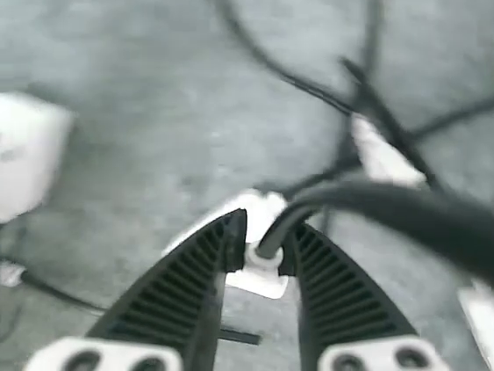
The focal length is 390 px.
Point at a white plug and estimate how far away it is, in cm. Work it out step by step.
Location: (36, 127)
Opposite edges: (36, 98), (36, 206)
Size in pixels = 206 − 98 = 108 px
Real size ≈ 5.3 cm
Distance from the camera = focal length × real size ÷ size in pixels = 390 × 5.3 ÷ 108 = 19.1 cm
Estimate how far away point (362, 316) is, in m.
0.087
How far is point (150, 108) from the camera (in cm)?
18.8
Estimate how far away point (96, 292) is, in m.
0.210
